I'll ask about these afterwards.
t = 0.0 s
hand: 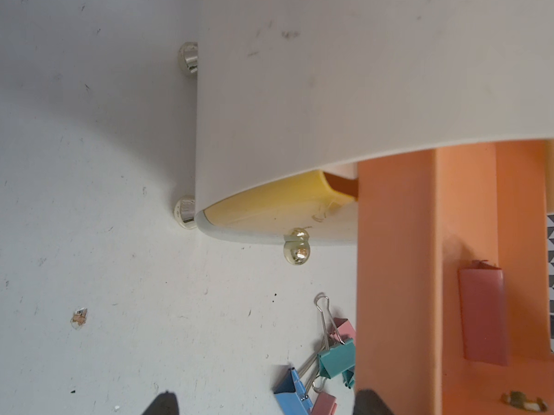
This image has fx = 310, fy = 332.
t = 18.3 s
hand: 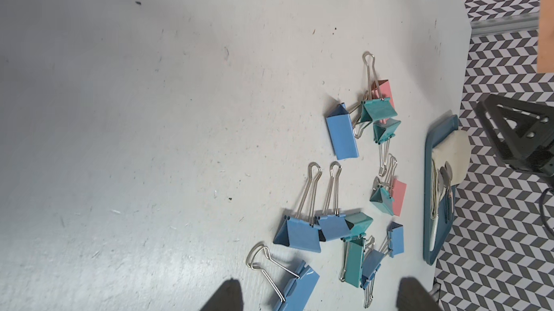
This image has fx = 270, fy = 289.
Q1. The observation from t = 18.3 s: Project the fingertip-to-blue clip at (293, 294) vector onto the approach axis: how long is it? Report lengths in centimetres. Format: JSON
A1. {"value_cm": 10.2}

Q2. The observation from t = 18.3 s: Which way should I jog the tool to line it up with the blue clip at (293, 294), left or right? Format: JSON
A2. {"value": "left"}

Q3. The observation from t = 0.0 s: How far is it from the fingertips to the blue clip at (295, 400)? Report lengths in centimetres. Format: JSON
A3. {"value_cm": 23.8}

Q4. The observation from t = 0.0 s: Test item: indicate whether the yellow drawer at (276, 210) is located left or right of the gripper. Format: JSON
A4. {"value": "right"}

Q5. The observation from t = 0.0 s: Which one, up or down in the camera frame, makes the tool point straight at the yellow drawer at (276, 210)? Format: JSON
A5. {"value": "up"}

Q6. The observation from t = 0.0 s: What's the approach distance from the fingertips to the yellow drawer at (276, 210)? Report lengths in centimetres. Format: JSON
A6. {"value_cm": 6.3}

